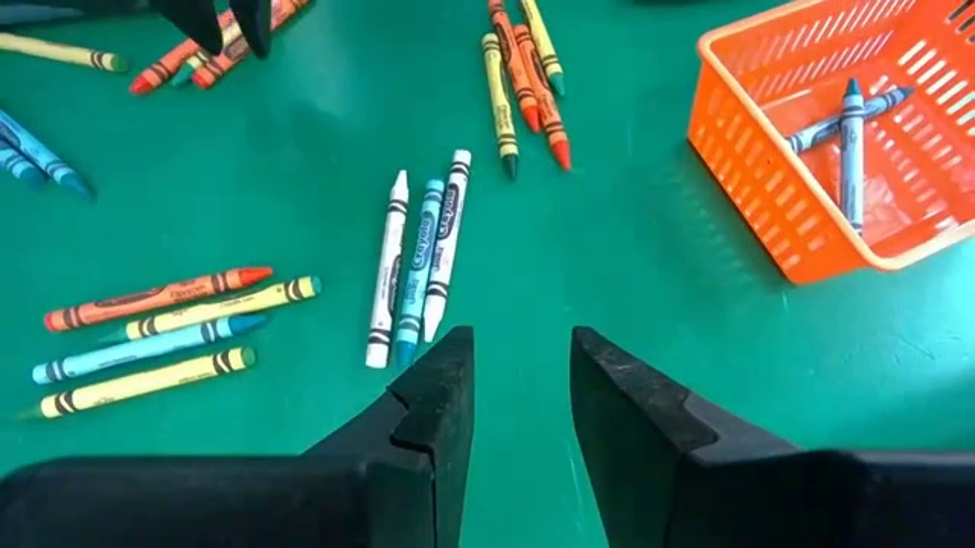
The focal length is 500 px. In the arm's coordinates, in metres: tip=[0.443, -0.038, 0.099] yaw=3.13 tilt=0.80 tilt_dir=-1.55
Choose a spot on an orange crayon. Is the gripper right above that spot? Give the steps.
Orange crayon: at (93, 312)
Where the gripper would land: (519, 420)
Error right in the image ≈ -0.177 m
Error up in the image ≈ 0.041 m
Image right, in the arm's axes = (cos(yaw), sin(yaw)) = (cos(3.13), sin(3.13)) = (-1.000, 0.012)
Image up, in the arm's axes = (-sin(yaw), cos(yaw)) = (-0.012, -1.000)
Move = error right * image right + error up * image up = -0.177 * (-1.000, 0.012) + 0.041 * (-0.012, -1.000) = (0.177, -0.043) m
New position = tip + move = (0.443, -0.038) + (0.177, -0.043) = (0.620, -0.081) m
Distance to move = sqrt(0.177^2 + (-0.043)^2) = 0.182 m
Lined up (within 0.02 m)? 0.182 >= 0.02, so no
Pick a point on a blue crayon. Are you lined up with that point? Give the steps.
Blue crayon: at (218, 329)
Where the gripper would land: (519, 420)
Error right in the image ≈ -0.123 m
Error up in the image ≈ 0.035 m
Image right, in the arm's axes = (cos(yaw), sin(yaw)) = (cos(3.13), sin(3.13)) = (-1.000, 0.012)
Image up, in the arm's axes = (-sin(yaw), cos(yaw)) = (-0.012, -1.000)
Move = error right * image right + error up * image up = -0.123 * (-1.000, 0.012) + 0.035 * (-0.012, -1.000) = (0.123, -0.036) m
New position = tip + move = (0.443, -0.038) + (0.123, -0.036) = (0.566, -0.074) m
Distance to move = sqrt(0.123^2 + (-0.036)^2) = 0.128 m
Lined up (within 0.02 m)? 0.128 >= 0.02, so no
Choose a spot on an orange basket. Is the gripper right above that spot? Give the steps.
Orange basket: at (783, 58)
Where the gripper would land: (519, 420)
Error right in the image ≈ 0.126 m
Error up in the image ≈ 0.156 m
Image right, in the arm's axes = (cos(yaw), sin(yaw)) = (cos(3.13), sin(3.13)) = (-1.000, 0.012)
Image up, in the arm's axes = (-sin(yaw), cos(yaw)) = (-0.012, -1.000)
Move = error right * image right + error up * image up = 0.126 * (-1.000, 0.012) + 0.156 * (-0.012, -1.000) = (-0.128, -0.154) m
New position = tip + move = (0.443, -0.038) + (-0.128, -0.154) = (0.315, -0.192) m
Distance to move = sqrt((-0.128)^2 + (-0.154)^2) = 0.200 m
Lined up (within 0.02 m)? 0.200 >= 0.02, so no
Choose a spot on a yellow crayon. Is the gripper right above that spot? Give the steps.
Yellow crayon: at (232, 360)
Where the gripper would land: (519, 420)
Error right in the image ≈ -0.115 m
Error up in the image ≈ 0.022 m
Image right, in the arm's axes = (cos(yaw), sin(yaw)) = (cos(3.13), sin(3.13)) = (-1.000, 0.012)
Image up, in the arm's axes = (-sin(yaw), cos(yaw)) = (-0.012, -1.000)
Move = error right * image right + error up * image up = -0.115 * (-1.000, 0.012) + 0.022 * (-0.012, -1.000) = (0.115, -0.023) m
New position = tip + move = (0.443, -0.038) + (0.115, -0.023) = (0.558, -0.061) m
Distance to move = sqrt(0.115^2 + (-0.023)^2) = 0.117 m
Lined up (within 0.02 m)? 0.117 >= 0.02, so no
